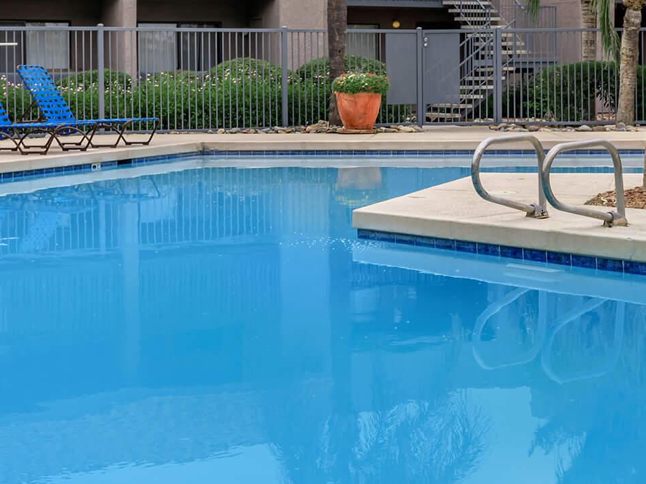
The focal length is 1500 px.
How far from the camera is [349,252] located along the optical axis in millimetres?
11626

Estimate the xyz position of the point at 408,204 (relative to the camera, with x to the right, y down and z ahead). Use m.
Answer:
(0.73, -0.32, 12.64)

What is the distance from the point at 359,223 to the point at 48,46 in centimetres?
1762

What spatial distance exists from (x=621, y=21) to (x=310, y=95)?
945cm

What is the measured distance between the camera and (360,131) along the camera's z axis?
24.0 meters

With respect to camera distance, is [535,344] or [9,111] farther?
[9,111]

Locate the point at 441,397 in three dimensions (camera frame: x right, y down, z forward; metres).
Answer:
(0.54, 0.71, 6.81)

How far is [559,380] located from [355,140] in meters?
15.1

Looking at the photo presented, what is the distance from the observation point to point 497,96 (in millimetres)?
25692

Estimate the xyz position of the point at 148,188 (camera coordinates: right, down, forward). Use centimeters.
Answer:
(-197, -60, 1711)

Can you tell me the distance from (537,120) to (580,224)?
15749 millimetres

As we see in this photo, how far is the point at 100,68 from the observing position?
22.2m

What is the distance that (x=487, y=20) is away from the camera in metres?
29.2

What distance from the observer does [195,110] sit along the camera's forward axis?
24366 millimetres

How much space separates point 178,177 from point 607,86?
427 inches

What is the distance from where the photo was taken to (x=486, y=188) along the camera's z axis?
13.2 m

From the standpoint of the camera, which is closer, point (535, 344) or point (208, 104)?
point (535, 344)

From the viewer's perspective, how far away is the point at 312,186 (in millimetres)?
17186

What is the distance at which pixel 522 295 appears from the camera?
9494 millimetres

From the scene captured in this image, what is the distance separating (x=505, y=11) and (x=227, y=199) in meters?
15.6
